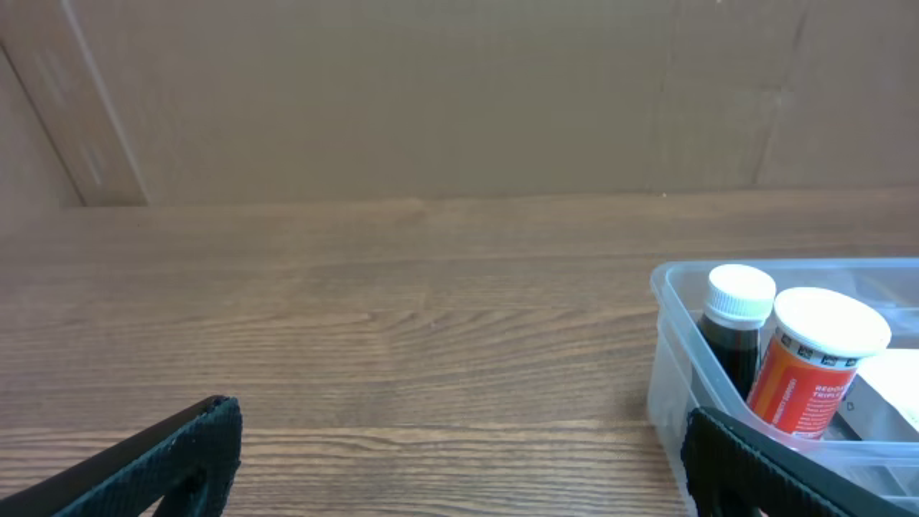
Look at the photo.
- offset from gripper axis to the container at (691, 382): right by 114mm, down by 83mm
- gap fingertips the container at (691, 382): 178mm
